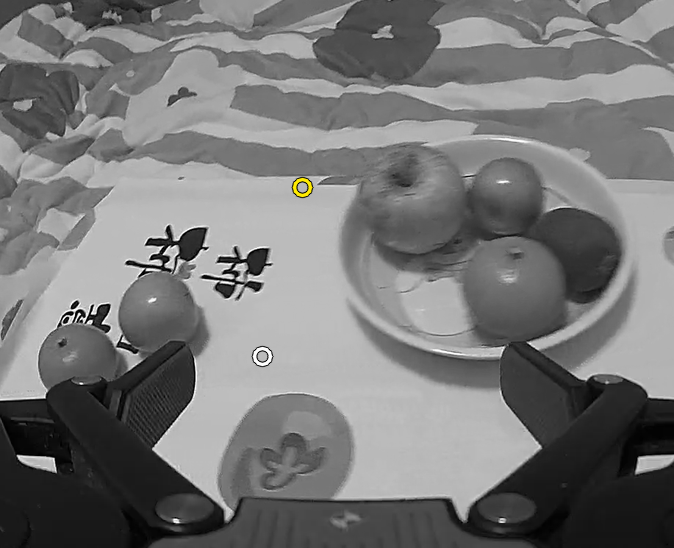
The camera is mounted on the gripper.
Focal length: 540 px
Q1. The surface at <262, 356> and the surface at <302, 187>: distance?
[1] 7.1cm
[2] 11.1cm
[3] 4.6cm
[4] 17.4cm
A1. 4

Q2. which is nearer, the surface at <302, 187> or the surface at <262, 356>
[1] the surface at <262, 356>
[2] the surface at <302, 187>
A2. 1

